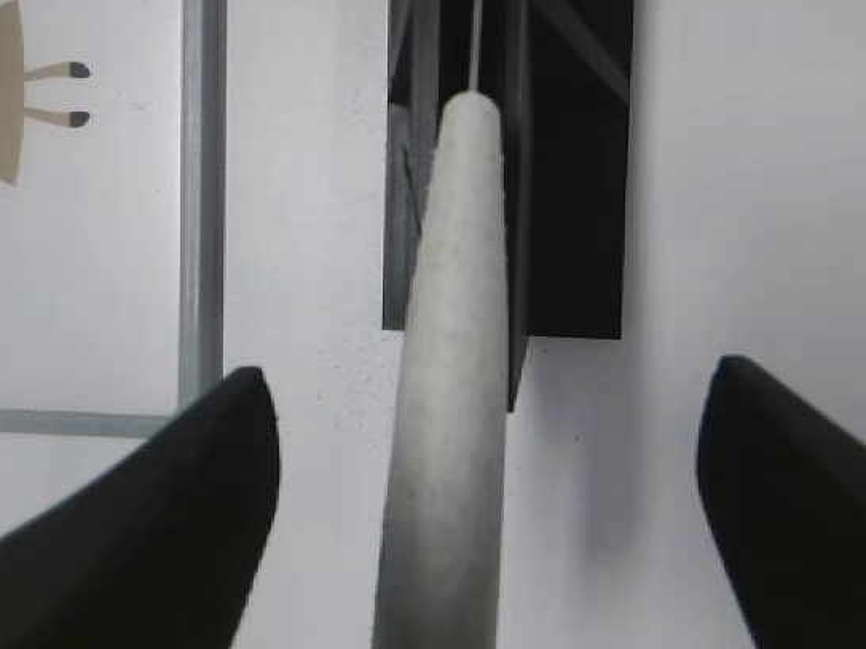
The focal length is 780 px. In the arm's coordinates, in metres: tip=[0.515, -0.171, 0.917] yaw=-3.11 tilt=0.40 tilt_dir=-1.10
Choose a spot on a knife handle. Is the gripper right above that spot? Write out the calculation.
Knife handle: at (452, 386)
Going straight down, the gripper lands at: (491, 427)
Offset right in the picture ≈ -0.006 m
Offset up in the picture ≈ 0.007 m
Picture right, in the arm's axes = (cos(yaw), sin(yaw)) = (cos(-3.11), sin(-3.11)) = (-1.000, -0.032)
Picture up, in the arm's axes = (-sin(yaw), cos(yaw)) = (0.032, -1.000)
Move = offset right × picture right + offset up × picture up = -0.006 × (-1.000, -0.032) + 0.007 × (0.032, -1.000) = (0.006, -0.007) m
Target = tip + move = (0.515, -0.171) + (0.006, -0.007) = (0.521, -0.178) m
Distance to move = √(0.006² + (-0.007)²) = 0.009 m
Lined up (within 0.02 m)? 0.009 < 0.02, so yes
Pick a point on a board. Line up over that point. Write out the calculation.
Board: at (203, 228)
Going straight down, the gripper lands at: (491, 427)
Offset right in the picture ≈ -0.116 m
Offset up in the picture ≈ 0.029 m
Picture right, in the arm's axes = (cos(yaw), sin(yaw)) = (cos(-3.11), sin(-3.11)) = (-1.000, -0.032)
Picture up, in the arm's axes = (-sin(yaw), cos(yaw)) = (0.032, -1.000)
Move = offset right × picture right + offset up × picture up = -0.116 × (-1.000, -0.032) + 0.029 × (0.032, -1.000) = (0.117, -0.025) m
Target = tip + move = (0.515, -0.171) + (0.117, -0.025) = (0.632, -0.196) m
Distance to move = √(0.117² + (-0.025)²) = 0.120 m
Lined up already (within 0.02 m)? 0.120 ≥ 0.02, so no
